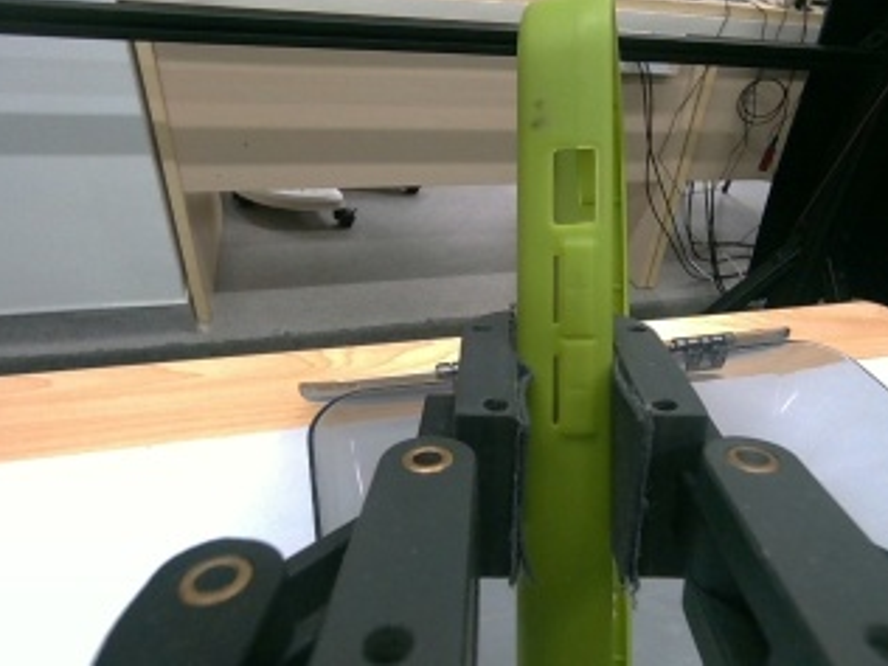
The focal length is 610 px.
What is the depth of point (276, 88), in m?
1.197
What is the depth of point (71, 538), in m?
0.266
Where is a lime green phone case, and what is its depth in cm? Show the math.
Pixel: (571, 599)
Edges: (518, 328), (611, 328)
Size in pixels = 611 - 518 = 93 px
True size ≈ 1.4 cm
Depth = focal length × true size / size in pixels = 610 × 1.4 / 93 = 9.2 cm
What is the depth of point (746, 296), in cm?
142.8
